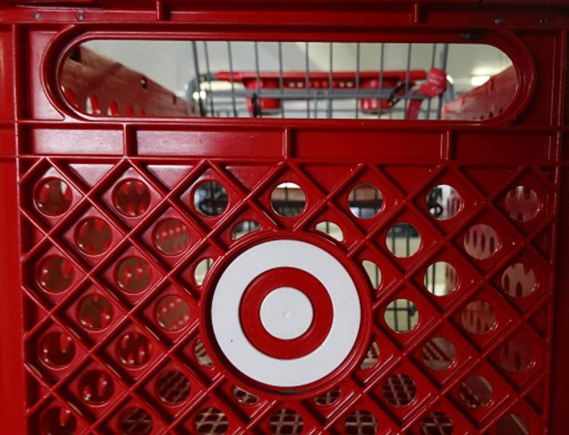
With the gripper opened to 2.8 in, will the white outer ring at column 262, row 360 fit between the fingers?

No

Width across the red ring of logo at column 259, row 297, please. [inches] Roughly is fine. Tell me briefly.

Around 3 in across.

